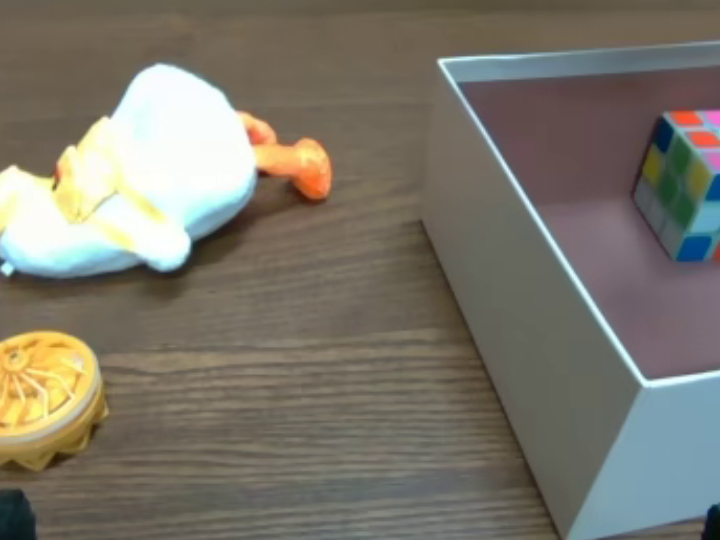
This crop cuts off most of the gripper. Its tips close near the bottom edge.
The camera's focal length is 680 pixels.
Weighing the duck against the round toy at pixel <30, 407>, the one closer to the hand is the round toy.
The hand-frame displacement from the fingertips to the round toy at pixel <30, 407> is 123 mm to the left, 75 mm down and 129 mm forward.
